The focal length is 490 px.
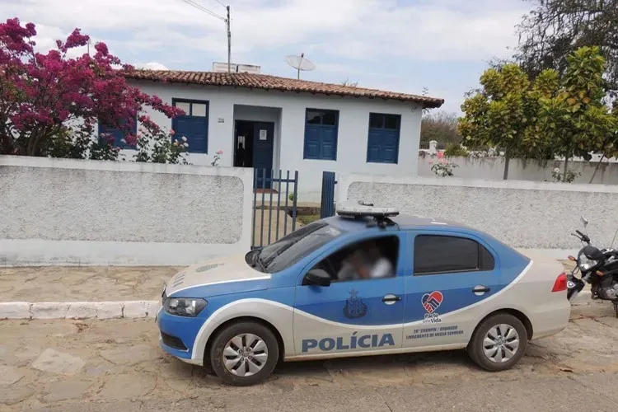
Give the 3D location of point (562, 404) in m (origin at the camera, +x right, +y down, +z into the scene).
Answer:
(2.12, 1.66, 4.10)

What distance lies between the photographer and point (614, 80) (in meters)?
14.5

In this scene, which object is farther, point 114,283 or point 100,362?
point 114,283

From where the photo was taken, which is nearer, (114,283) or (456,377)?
(456,377)

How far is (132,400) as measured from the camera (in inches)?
157

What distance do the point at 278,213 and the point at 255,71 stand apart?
12.7 m

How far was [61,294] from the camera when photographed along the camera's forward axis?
6.33m

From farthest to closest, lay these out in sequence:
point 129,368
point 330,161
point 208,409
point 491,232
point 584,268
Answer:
point 330,161, point 491,232, point 584,268, point 129,368, point 208,409

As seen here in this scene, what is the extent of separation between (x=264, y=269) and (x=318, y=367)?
1105 mm

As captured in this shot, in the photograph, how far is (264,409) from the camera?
3.87 m

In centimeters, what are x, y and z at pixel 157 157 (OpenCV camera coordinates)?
(-257, -82, 833)

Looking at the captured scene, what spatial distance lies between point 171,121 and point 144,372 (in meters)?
10.6

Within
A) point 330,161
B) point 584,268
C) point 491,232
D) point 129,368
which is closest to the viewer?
point 129,368

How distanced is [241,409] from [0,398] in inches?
77.3

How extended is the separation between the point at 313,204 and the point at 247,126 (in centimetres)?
398

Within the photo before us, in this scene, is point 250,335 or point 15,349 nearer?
point 250,335

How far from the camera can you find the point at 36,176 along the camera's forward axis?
7371 millimetres

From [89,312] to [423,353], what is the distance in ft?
12.9

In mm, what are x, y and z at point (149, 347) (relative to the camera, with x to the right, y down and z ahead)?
(-1658, 1469, 5102)

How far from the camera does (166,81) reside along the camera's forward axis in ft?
39.9

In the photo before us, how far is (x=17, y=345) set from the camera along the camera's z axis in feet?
16.5

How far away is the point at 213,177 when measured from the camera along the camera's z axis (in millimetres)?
7785

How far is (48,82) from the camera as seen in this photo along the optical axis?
745 cm
